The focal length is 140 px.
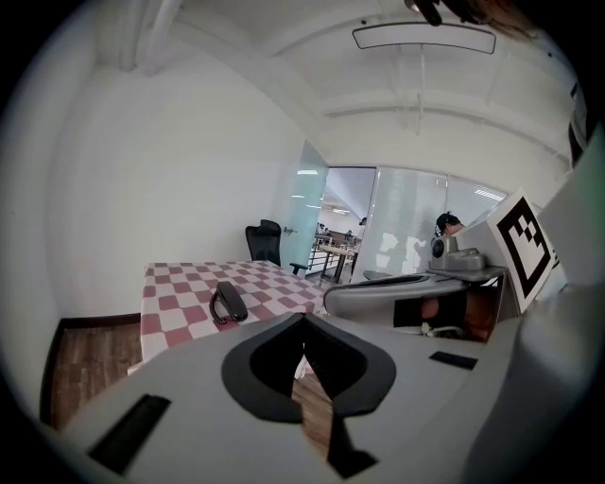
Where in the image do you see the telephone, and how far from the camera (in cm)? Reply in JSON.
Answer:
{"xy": [228, 302], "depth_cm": 39.5}

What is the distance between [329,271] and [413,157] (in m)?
3.089

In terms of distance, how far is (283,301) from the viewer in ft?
1.896

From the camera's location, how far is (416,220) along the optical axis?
177.4 centimetres

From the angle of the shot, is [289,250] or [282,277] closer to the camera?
[282,277]

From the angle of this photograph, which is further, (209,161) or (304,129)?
(304,129)

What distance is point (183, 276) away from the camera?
529mm

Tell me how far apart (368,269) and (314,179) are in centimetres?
172.9

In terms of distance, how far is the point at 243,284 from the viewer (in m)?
0.638

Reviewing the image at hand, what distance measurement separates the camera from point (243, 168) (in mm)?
1314

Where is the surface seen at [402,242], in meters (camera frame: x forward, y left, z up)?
(1.885, -1.487, 0.004)

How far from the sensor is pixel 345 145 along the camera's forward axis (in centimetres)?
231.8

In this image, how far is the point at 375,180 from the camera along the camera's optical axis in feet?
6.825

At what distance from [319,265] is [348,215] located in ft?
4.766

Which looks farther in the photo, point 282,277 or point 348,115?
point 348,115

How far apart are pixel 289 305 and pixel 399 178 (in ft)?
7.983

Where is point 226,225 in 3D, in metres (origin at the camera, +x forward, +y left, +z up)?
(1.339, 0.767, 0.175)

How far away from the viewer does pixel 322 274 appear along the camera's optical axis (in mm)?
3530
